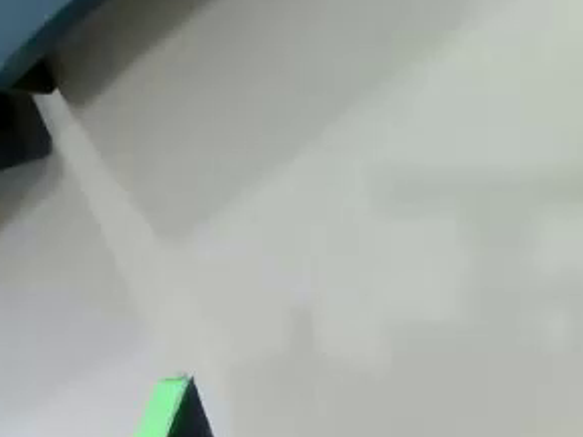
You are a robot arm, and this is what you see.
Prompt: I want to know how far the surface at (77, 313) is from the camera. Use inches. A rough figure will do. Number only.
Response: 11

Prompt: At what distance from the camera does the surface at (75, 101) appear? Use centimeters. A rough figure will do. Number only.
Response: 28

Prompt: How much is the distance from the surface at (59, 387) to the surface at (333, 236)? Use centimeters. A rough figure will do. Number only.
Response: 13

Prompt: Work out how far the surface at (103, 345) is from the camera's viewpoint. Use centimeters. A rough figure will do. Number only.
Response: 28

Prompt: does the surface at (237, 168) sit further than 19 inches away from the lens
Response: No

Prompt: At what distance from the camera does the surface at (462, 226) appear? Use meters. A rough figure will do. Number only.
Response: 0.24

